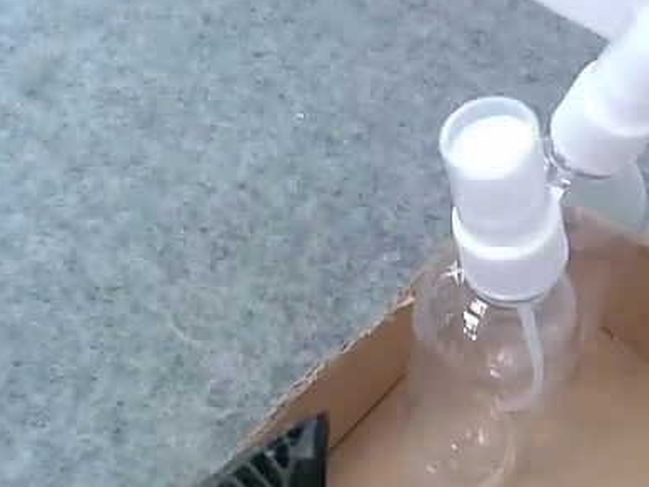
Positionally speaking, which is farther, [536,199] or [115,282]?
[115,282]

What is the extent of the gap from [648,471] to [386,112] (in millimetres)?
195

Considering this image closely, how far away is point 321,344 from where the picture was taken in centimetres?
27.9

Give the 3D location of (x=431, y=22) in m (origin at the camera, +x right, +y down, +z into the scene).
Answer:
(0.055, -0.114, 0.392)

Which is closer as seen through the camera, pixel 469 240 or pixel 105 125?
pixel 469 240

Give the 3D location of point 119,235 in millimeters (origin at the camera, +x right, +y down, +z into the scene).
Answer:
(-81, -3, 313)

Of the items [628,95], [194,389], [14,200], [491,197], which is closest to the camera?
[491,197]

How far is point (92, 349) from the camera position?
28.2 cm

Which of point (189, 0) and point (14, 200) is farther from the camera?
point (189, 0)

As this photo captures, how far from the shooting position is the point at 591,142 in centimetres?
17.2

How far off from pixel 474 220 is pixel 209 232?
18.7 centimetres

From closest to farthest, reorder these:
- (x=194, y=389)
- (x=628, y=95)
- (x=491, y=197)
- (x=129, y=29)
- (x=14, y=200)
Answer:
(x=491, y=197), (x=628, y=95), (x=194, y=389), (x=14, y=200), (x=129, y=29)

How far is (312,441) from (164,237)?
8.23 inches

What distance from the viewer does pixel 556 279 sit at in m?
0.160

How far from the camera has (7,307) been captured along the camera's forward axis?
0.295 metres

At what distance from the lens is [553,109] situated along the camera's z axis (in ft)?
1.153

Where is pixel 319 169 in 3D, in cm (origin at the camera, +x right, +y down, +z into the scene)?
(-0.2, -3.2, 33.2)

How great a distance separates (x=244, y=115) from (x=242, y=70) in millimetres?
31

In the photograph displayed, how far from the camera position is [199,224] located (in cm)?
31.6

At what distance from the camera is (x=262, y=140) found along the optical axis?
343 mm

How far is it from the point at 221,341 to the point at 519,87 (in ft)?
0.625

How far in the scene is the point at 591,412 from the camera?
0.838ft

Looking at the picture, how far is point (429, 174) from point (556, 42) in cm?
11.6
